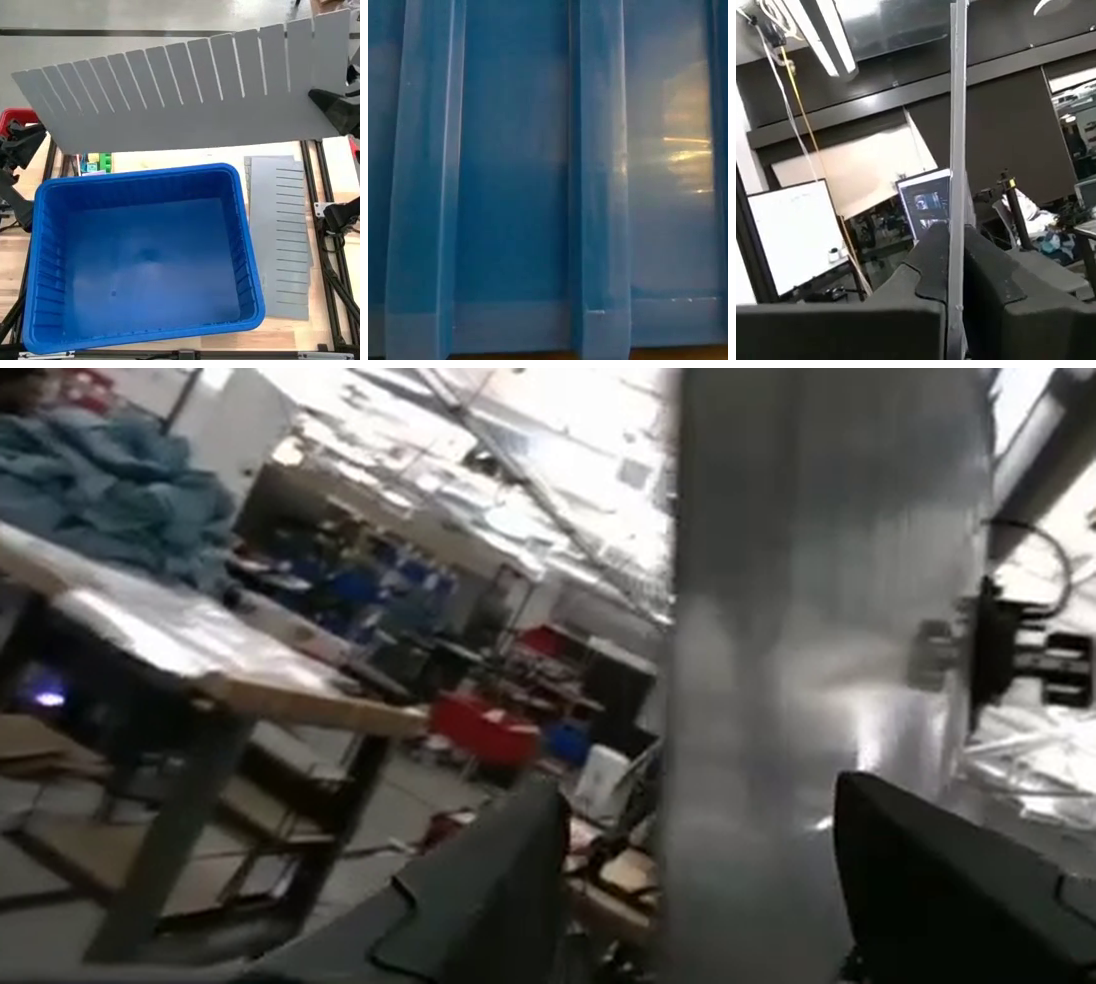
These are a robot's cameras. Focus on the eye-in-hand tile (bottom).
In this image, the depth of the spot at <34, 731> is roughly 87.0 in.
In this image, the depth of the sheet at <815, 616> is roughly 4.3 in.
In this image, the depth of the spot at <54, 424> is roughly 75.3 in.
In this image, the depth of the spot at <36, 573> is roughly 61.1 in.
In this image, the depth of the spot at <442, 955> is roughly 2.4 in.
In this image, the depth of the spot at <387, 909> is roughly 2.7 in.
